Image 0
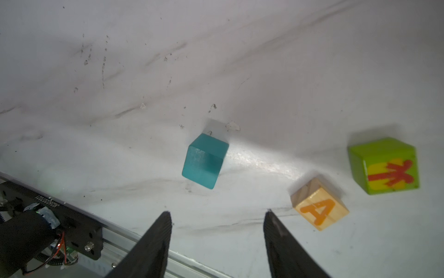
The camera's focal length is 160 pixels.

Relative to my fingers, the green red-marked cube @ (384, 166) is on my right.
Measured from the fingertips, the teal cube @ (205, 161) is 4 centimetres away.
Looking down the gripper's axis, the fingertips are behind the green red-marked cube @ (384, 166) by 2 centimetres.
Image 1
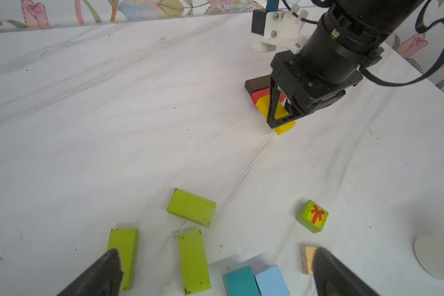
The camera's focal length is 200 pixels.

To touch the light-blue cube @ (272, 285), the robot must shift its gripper 6 centimetres right, 13 centimetres down and 7 centimetres forward.
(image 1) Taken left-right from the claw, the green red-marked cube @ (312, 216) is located 13 centimetres right.
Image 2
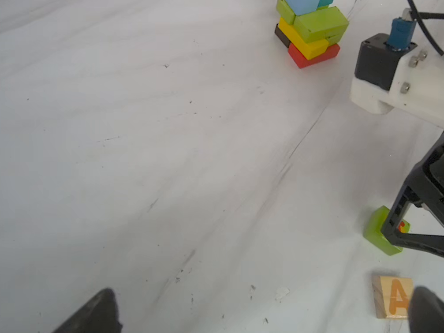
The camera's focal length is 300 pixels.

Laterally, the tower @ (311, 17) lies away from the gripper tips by 6 centimetres right.
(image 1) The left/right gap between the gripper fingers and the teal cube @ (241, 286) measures 3 centimetres right.
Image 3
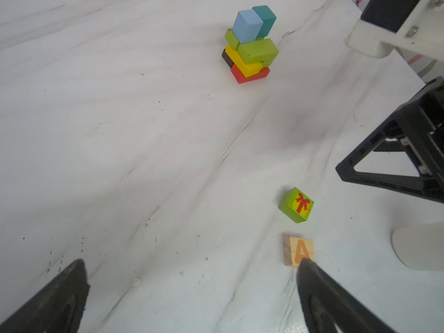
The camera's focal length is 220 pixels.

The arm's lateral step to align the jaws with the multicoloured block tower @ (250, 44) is 9 centimetres right.
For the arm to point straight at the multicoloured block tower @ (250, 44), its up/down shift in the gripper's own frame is 7 centimetres up.
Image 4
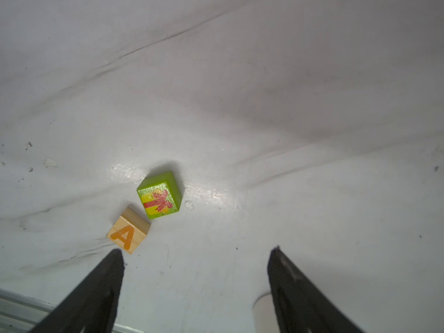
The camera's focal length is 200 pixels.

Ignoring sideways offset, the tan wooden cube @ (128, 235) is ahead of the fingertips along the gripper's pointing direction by 7 centimetres.
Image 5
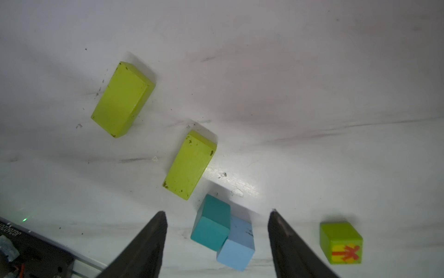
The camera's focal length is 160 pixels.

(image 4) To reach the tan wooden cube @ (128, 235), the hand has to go left.
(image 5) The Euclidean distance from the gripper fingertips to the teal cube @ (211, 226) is 6 centimetres.
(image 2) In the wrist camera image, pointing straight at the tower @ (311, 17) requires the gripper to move up.
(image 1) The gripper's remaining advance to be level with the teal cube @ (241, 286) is 6 centimetres.
